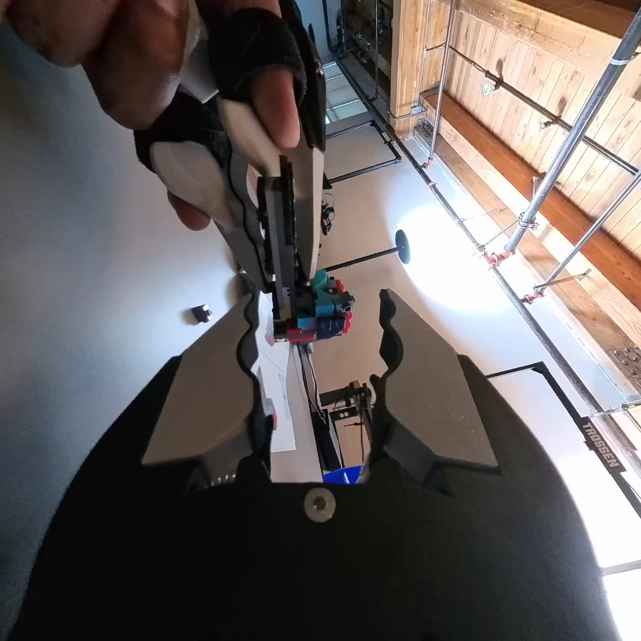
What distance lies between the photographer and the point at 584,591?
0.04 m

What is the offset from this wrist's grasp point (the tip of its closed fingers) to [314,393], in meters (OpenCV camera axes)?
(-0.012, 0.188, 0.485)

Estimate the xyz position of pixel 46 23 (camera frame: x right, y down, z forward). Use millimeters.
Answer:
(-84, -91, 83)

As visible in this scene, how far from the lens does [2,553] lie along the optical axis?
0.06 metres

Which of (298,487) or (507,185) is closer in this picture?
(298,487)

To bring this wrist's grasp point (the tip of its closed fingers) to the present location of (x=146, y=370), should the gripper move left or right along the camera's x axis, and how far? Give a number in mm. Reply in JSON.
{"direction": "left", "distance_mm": 80}

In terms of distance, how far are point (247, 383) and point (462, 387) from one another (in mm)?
65

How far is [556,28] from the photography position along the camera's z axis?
2.09m

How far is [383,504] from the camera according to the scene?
0.05m

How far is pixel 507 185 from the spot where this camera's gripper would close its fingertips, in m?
3.83

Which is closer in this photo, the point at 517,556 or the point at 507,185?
the point at 517,556

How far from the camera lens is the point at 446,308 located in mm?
3029

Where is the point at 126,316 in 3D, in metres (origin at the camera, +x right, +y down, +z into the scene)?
(-0.089, -0.002, 0.123)

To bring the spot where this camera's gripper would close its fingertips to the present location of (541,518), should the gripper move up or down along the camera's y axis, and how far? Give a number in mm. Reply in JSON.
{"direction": "down", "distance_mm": 54}

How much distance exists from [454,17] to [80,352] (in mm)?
5470

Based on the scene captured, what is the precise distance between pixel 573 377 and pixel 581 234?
4.291ft

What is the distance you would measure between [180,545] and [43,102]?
0.17m

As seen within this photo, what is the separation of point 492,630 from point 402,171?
498.5cm

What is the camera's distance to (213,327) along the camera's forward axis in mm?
104

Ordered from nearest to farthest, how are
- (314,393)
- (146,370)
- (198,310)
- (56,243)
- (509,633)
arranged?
1. (509,633)
2. (56,243)
3. (146,370)
4. (198,310)
5. (314,393)

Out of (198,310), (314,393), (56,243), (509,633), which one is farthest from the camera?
(314,393)

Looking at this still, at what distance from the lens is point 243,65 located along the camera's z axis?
0.10 metres

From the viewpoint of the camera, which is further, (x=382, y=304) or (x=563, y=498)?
(x=382, y=304)

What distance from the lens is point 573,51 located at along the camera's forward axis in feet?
6.61

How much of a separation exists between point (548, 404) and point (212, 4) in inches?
126.34

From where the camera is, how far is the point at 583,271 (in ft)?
7.95

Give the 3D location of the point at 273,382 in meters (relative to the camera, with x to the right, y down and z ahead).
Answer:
(-0.055, 0.073, 0.319)
